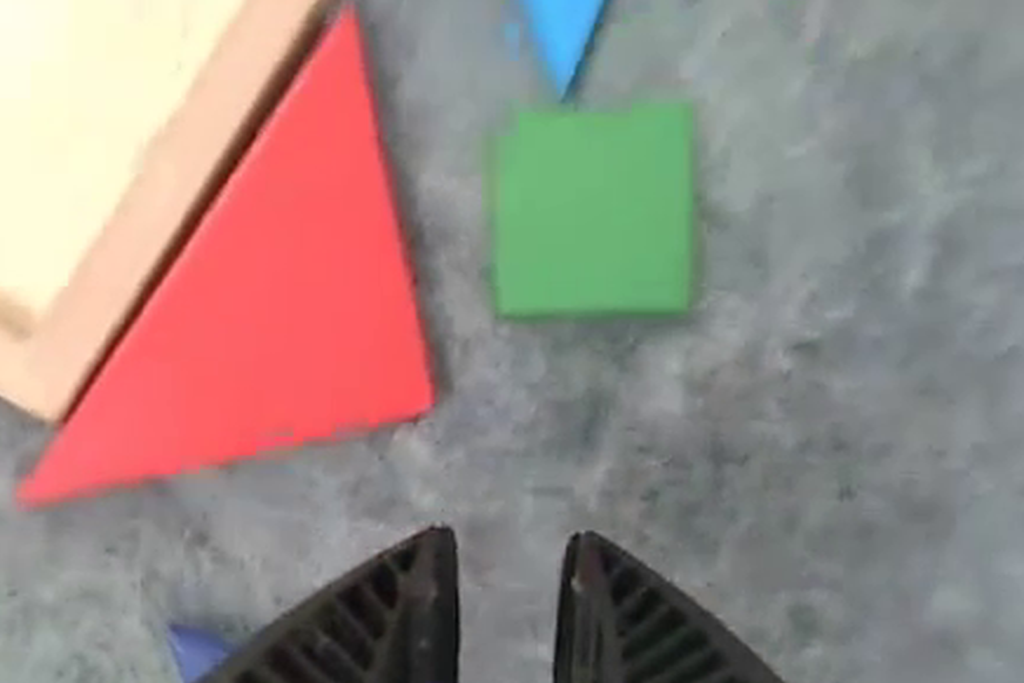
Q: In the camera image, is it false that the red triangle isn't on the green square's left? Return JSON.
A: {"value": "yes"}
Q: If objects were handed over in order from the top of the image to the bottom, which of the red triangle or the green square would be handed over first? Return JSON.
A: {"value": "the green square"}
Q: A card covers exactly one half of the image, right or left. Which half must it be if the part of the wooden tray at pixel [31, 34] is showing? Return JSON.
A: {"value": "right"}
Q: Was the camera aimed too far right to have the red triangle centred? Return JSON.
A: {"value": "yes"}
